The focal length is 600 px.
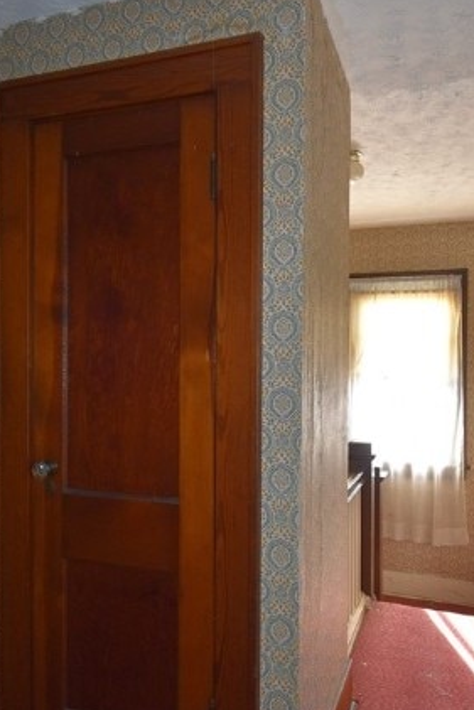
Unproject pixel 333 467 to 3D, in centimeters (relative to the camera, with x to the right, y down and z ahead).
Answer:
(32, 38, 196)

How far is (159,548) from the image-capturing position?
65.8 inches

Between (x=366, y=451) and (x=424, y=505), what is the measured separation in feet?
5.10

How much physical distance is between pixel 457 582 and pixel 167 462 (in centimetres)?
347

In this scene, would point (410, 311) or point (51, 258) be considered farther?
point (410, 311)

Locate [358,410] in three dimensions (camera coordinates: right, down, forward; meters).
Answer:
(0.95, 0.44, 4.61)

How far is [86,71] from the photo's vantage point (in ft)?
5.78

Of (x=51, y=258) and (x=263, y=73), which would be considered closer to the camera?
(x=263, y=73)

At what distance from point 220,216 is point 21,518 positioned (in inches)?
42.9

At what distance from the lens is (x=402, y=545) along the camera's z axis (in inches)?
178

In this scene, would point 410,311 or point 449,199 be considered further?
point 410,311

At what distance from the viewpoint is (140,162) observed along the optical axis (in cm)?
173

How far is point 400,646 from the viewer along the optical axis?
2720mm

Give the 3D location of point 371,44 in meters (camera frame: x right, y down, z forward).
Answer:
(0.45, -1.03, 1.99)

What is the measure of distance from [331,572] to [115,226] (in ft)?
4.25

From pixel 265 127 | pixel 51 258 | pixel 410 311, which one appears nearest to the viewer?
pixel 265 127

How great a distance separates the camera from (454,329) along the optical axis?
4362 millimetres

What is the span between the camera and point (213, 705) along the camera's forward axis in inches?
62.1

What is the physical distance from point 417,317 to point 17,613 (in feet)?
11.5

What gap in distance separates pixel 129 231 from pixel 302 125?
57 cm

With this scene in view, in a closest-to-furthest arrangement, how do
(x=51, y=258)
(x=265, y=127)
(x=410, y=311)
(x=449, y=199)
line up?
1. (x=265, y=127)
2. (x=51, y=258)
3. (x=449, y=199)
4. (x=410, y=311)

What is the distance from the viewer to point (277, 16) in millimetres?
1536

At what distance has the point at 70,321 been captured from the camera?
181cm
